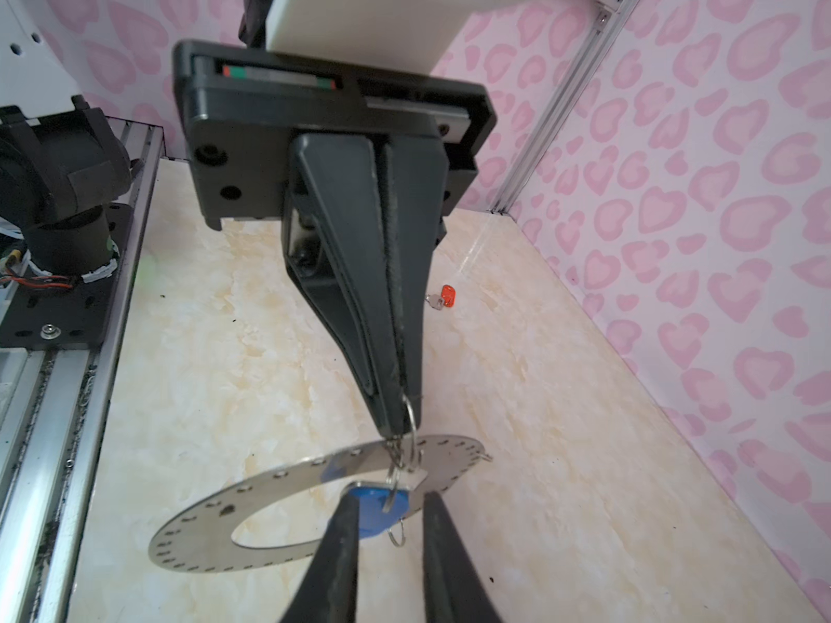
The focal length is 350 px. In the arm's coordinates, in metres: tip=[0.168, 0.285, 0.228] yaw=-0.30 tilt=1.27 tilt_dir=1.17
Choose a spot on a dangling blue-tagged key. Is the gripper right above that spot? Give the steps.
Dangling blue-tagged key: pixel (377, 522)
Spot straight below the gripper: (287, 621)
Offset right in the picture: about 0.009 m
Offset up in the picture: about 0.008 m
Picture right, in the arm's axes = (cos(yaw), sin(yaw)) = (cos(-0.30), sin(-0.30)) = (0.955, -0.296)
Picture up, in the arm's axes = (-sin(yaw), cos(yaw)) = (0.296, 0.955)
Move = offset right * picture right + offset up * picture up = 0.009 * (0.955, -0.296) + 0.008 * (0.296, 0.955) = (0.011, 0.005) m
Target = tip + move = (0.168, 0.285) + (0.011, 0.005) = (0.179, 0.290) m
Length of the move = sqrt(0.011^2 + 0.005^2) = 0.012 m
Lined up (within 0.02 m)? 0.012 < 0.02, so yes
